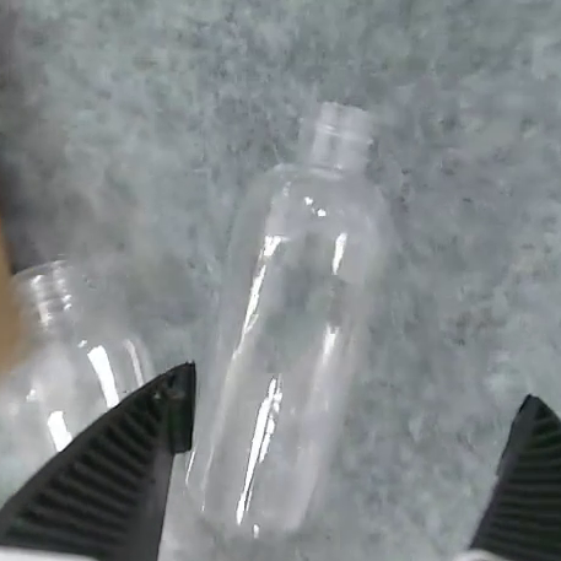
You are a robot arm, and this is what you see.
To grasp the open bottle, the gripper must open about 4.7 centimeters.
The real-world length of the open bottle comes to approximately 14.8 centimeters.
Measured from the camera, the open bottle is 17.7 centimeters away.
